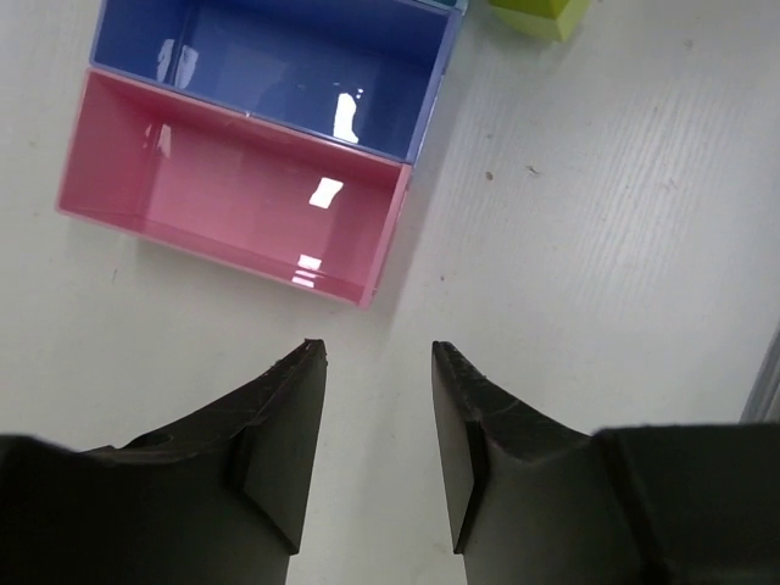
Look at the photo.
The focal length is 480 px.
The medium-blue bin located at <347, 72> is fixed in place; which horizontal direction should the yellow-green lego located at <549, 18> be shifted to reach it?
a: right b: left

b: left

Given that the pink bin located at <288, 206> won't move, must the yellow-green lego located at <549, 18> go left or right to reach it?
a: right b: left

b: left

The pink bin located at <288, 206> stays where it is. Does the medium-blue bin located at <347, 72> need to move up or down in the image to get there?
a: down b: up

a: down

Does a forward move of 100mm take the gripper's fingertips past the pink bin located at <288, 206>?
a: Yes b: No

b: No

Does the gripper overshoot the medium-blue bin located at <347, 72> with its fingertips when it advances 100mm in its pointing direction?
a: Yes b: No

b: No

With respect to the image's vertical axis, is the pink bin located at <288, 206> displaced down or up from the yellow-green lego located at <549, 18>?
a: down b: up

a: down

